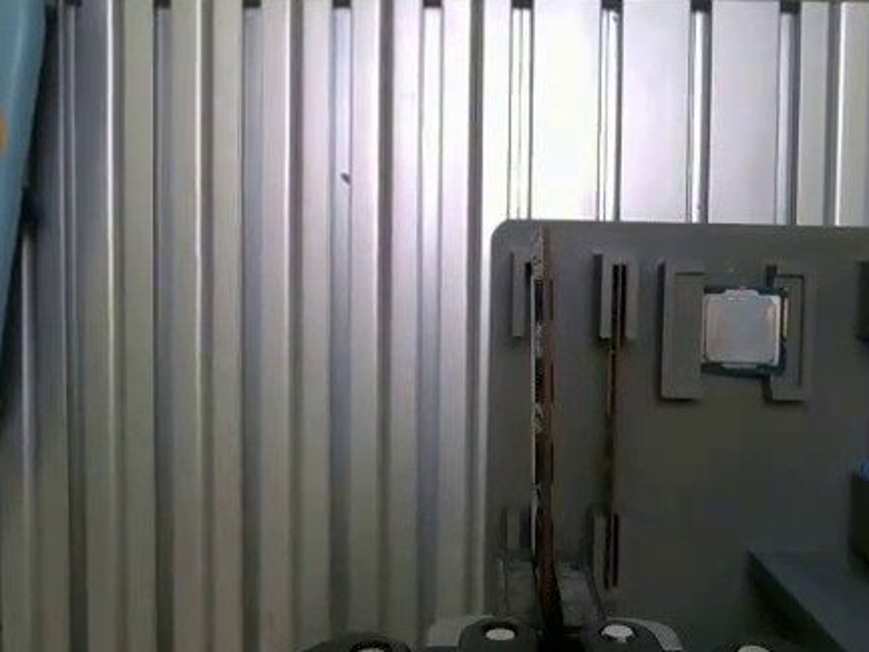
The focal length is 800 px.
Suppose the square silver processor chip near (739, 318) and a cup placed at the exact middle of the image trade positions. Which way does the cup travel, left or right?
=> Right
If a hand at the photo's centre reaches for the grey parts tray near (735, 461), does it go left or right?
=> Right
